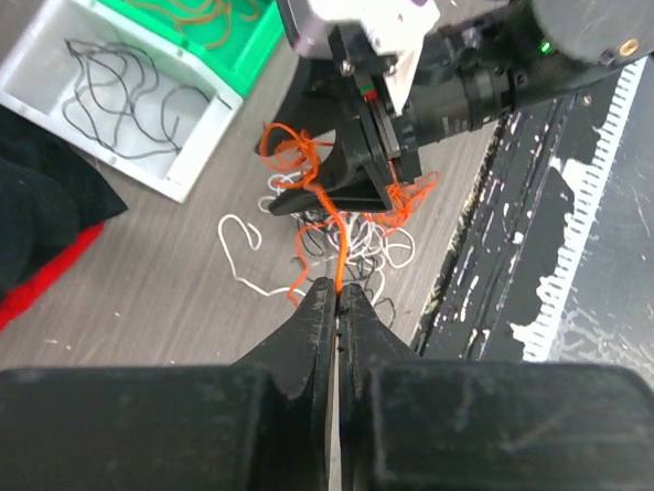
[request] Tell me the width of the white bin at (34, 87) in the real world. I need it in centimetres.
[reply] 12.0 cm
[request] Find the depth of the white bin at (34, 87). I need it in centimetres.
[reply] 42.8 cm
